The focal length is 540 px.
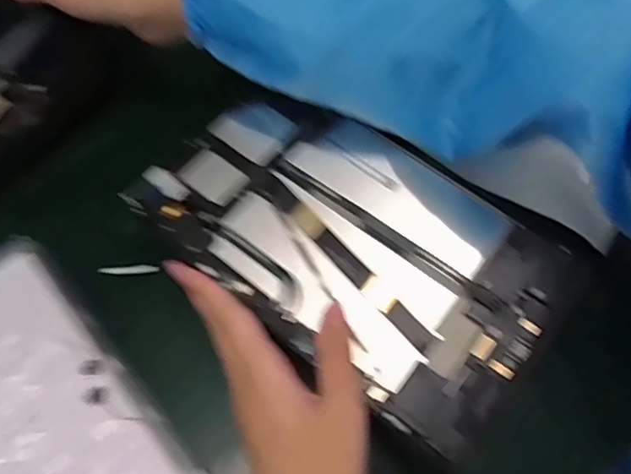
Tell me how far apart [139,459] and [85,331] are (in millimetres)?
82

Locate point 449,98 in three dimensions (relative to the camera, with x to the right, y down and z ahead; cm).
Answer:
(8.2, -8.4, 32.6)

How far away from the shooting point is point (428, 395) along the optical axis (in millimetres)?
289

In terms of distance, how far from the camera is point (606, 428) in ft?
1.43

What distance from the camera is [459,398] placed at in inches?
11.40

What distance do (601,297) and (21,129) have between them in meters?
0.45

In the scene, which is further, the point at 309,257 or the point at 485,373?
the point at 309,257

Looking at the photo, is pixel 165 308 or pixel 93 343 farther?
pixel 165 308

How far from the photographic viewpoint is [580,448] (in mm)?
441

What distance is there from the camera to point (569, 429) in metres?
0.45

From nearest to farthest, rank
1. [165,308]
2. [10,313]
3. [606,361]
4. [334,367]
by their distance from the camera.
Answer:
1. [334,367]
2. [10,313]
3. [165,308]
4. [606,361]

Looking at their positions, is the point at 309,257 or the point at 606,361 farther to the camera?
the point at 606,361

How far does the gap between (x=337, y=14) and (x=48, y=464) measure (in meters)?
0.29

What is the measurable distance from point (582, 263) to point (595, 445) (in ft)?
0.49

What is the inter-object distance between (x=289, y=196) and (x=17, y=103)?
0.706ft

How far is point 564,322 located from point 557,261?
52 mm

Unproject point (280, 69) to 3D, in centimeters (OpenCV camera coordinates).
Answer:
(-2.2, -10.5, 33.6)

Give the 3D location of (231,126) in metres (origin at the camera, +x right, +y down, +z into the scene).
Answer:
(-0.065, -0.085, 0.412)

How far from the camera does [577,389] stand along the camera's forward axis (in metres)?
0.44

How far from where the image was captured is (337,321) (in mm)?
304

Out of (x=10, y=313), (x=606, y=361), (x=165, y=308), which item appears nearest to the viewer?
(x=10, y=313)

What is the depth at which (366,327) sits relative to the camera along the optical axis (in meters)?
0.31

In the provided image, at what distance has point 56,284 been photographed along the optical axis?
33.1 centimetres
